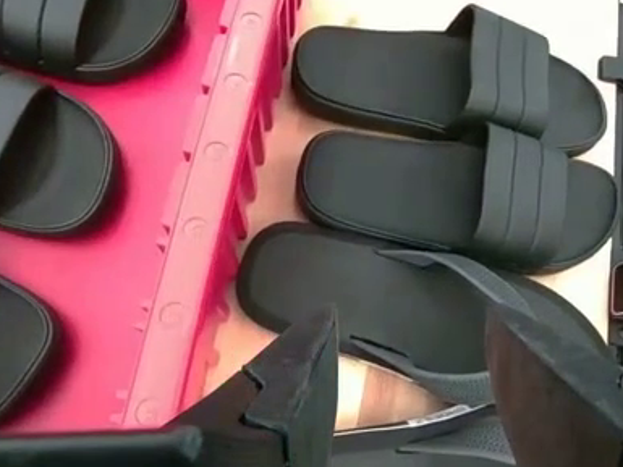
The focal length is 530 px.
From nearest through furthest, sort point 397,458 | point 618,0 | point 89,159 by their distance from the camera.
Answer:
point 397,458 → point 89,159 → point 618,0

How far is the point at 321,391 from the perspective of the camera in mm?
81

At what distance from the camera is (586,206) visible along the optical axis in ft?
1.319

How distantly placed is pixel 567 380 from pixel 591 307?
15.28 inches

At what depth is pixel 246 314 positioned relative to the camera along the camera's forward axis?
38.0 centimetres

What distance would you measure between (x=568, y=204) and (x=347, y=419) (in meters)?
0.239

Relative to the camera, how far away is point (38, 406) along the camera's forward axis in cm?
36.7

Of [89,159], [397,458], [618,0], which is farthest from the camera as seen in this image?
[618,0]

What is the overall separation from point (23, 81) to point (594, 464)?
1.395 ft

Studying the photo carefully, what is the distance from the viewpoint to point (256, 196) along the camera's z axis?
421mm

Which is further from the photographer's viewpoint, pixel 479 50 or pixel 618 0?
pixel 618 0

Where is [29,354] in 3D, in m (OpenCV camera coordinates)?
(-0.179, 0.078, 0.355)

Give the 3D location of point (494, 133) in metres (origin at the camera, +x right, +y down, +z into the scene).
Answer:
(0.138, -0.076, 0.381)

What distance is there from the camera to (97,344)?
38.0 centimetres

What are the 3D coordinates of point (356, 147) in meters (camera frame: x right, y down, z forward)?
(0.037, -0.067, 0.411)

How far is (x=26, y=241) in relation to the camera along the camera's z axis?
0.402 meters

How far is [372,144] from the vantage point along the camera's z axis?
41.3 cm

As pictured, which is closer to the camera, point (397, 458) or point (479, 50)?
point (397, 458)

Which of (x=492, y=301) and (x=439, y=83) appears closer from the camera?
(x=492, y=301)

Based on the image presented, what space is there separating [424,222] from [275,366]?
33.3 centimetres

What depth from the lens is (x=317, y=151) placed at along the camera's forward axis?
40.9cm

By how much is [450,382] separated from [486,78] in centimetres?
23.4

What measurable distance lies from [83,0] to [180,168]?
0.271 m
